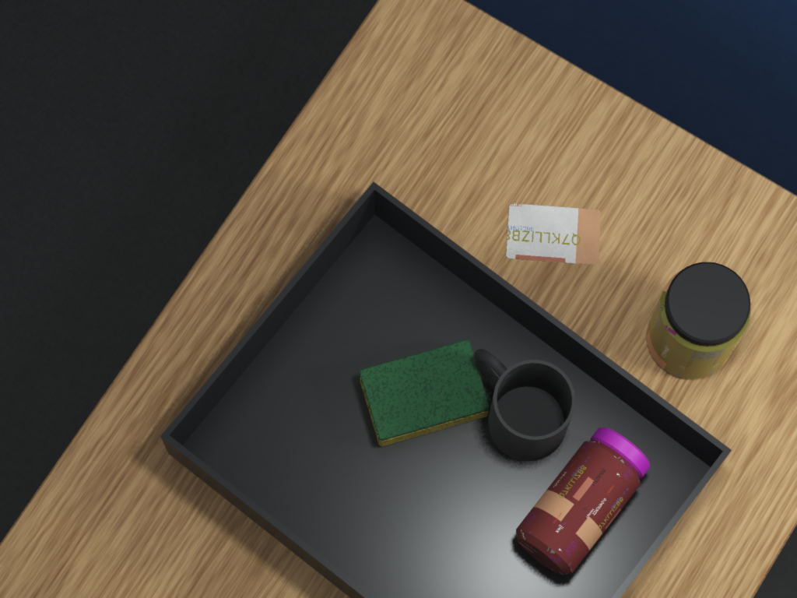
- the jar @ (x=699, y=320)–the card @ (x=553, y=233) distance (meters): 0.2
- direct distance the sponge @ (x=424, y=392)–the mug @ (x=527, y=406) (meters): 0.1
- the mug @ (x=527, y=406) camera range (meters): 2.0
- pixel (x=779, y=525) depth from viewpoint (meters): 1.9
- measured depth of the jar @ (x=699, y=320) (meters): 1.9
- depth to the card @ (x=553, y=233) (meters): 2.0
